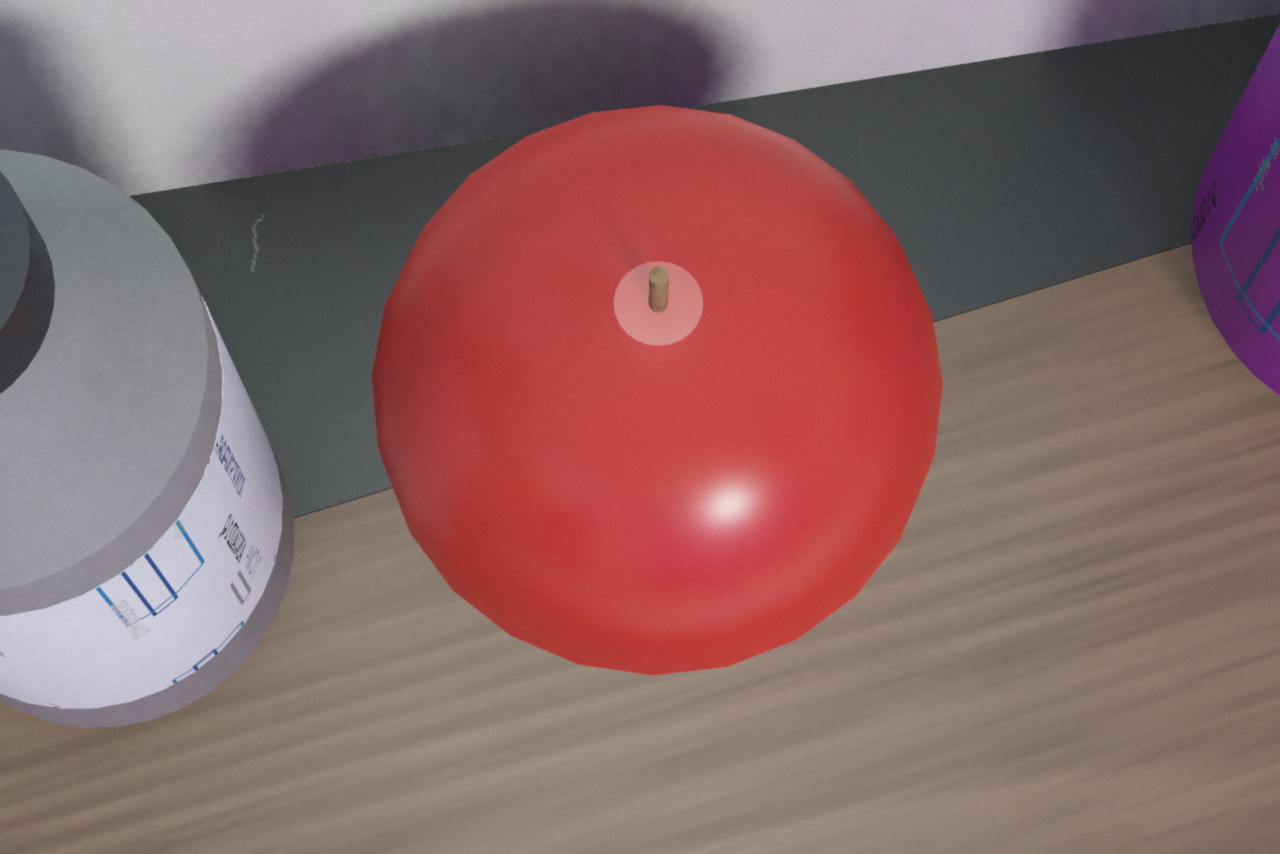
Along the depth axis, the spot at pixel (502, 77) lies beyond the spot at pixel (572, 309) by 6.4 centimetres.
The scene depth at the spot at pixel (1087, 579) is 40.8 centimetres.
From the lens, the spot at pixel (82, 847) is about 39.6 centimetres away.
